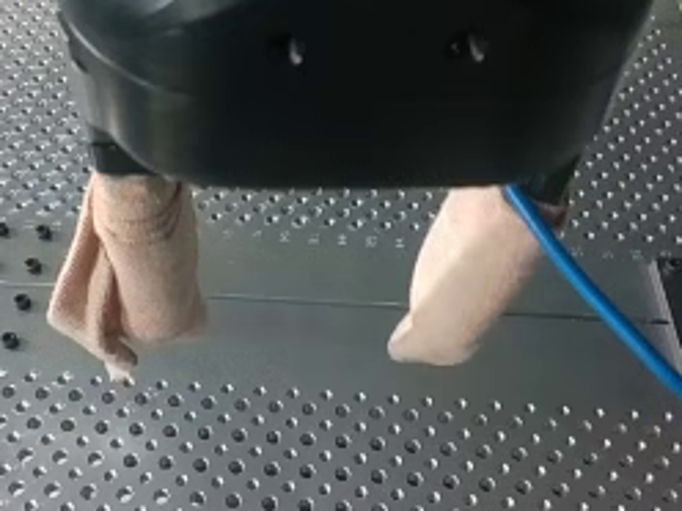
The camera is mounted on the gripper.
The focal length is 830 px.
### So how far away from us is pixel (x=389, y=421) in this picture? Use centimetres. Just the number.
49.3

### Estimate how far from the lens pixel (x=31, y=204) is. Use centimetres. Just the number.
57.8

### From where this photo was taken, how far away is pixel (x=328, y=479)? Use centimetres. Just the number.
46.7

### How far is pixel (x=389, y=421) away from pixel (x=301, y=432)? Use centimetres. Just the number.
5.2

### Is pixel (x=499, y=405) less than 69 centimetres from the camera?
yes

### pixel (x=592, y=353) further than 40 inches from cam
no

